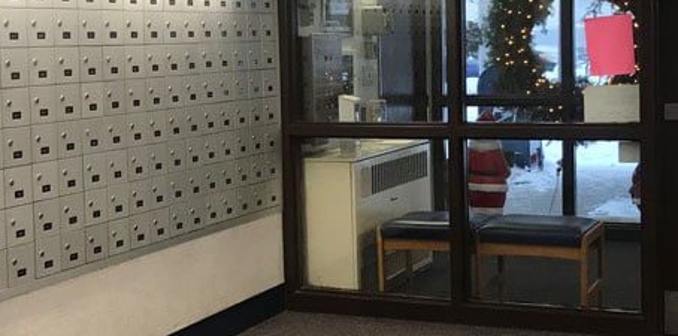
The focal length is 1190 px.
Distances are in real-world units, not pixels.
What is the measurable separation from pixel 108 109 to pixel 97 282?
2.28 feet

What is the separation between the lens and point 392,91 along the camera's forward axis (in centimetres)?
608

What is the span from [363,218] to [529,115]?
1.02m

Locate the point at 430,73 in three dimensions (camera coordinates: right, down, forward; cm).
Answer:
(46, -47, 599)

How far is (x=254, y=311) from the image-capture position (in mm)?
5968

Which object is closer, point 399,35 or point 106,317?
point 106,317

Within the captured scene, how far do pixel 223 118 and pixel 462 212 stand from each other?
1290 millimetres

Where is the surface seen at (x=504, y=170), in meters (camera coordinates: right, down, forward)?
(0.81, 0.01, 5.95)

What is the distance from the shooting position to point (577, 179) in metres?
5.82

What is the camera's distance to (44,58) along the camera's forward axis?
4290mm

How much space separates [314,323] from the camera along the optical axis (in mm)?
6027

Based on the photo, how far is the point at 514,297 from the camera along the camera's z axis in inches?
236

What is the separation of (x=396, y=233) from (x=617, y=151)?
3.87 feet

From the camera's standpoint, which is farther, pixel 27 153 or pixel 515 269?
pixel 515 269

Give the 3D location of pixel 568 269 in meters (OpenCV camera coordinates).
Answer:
(1.13, 0.50, 6.02)

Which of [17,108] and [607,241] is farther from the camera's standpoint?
[607,241]

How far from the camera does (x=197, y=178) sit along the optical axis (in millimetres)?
5368

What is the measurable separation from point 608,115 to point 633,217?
49 centimetres

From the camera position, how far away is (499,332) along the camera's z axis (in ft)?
19.1

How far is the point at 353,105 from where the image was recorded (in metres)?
6.17

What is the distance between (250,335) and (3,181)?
201 centimetres
